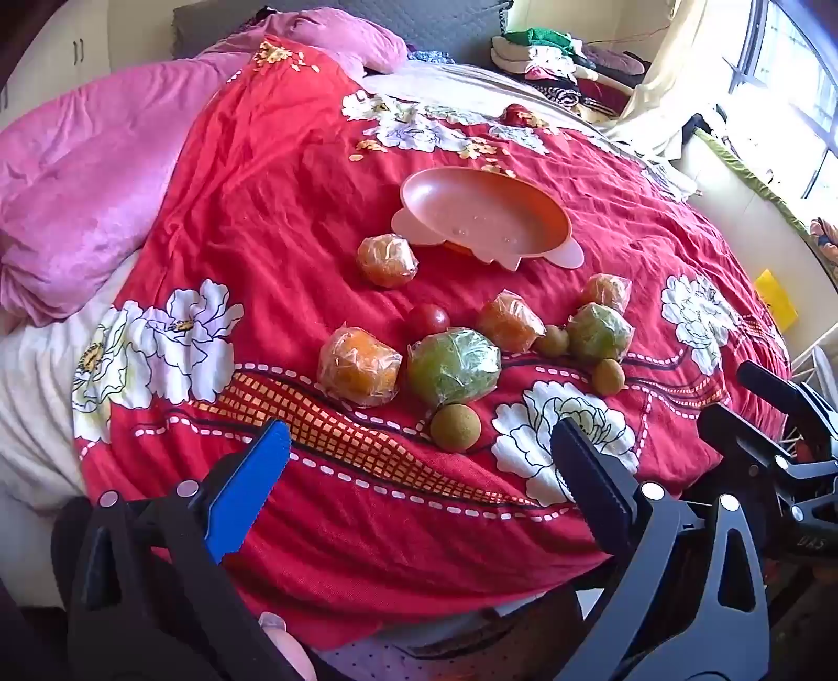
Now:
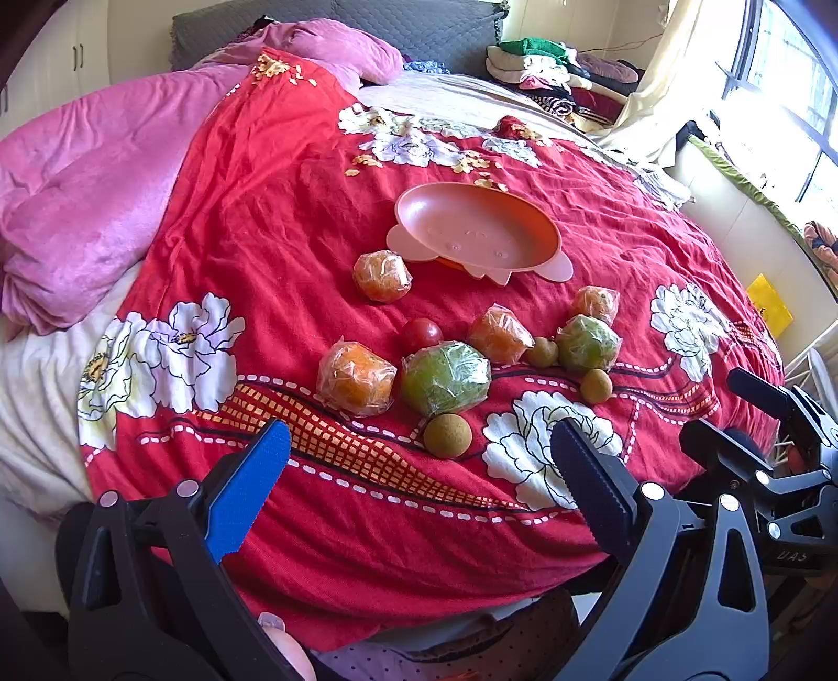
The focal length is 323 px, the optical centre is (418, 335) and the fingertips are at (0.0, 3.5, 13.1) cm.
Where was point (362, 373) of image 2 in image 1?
[366, 360]
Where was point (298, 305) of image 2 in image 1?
[299, 290]
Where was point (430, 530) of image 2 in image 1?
[436, 527]
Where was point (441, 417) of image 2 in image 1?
[449, 407]
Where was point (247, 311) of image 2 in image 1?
[246, 297]
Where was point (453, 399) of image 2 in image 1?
[461, 389]
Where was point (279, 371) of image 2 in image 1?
[279, 359]
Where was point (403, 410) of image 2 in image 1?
[408, 400]
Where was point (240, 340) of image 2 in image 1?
[238, 327]
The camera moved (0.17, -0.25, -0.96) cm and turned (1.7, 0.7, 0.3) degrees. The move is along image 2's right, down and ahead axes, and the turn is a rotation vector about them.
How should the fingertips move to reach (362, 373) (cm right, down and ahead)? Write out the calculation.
Same point in image 1: (366, 360)
Lens distortion: small
Corrected for the turn = (366, 360) rotated by (-1.7, -0.7, -0.3) degrees = (362, 370)
Disparity in y = 370 - 373 = -3 px, too small to triangulate
Estimated depth ≈ 16.6 cm
Right of the camera = (x - centre x) × depth / focal length = (362 - 418) × 16.6 / 323 = -2.9 cm
Down from the camera = (y - centre y) × depth / focal length = (373 - 335) × 16.6 / 323 = 2.0 cm
From the fingertips = (right, down, depth) - fingertips = (-2.9, 2.0, 16.6) - (0.0, 3.5, 13.1) = (-2.9, -1.5, 3.5) cm
Would the fingertips close on that exact spot? no
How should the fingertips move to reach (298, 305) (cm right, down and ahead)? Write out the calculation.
Same point in image 1: (299, 290)
Lens distortion: small
Corrected for the turn = (299, 290) rotated by (-1.7, -0.7, -0.3) degrees = (295, 300)
Disparity in y = 300 - 305 = -5 px, too small to triangulate
Estimated depth ≈ 21.1 cm
Right of the camera ≈ -8.2 cm
Down from the camera ≈ -2.1 cm
From the fingertips = (right, down, depth) - fingertips = (-8.2, -2.1, 21.1) - (0.0, 3.5, 13.1) = (-8.2, -5.6, 8.0) cm
Would the fingertips close on that exact spot? no
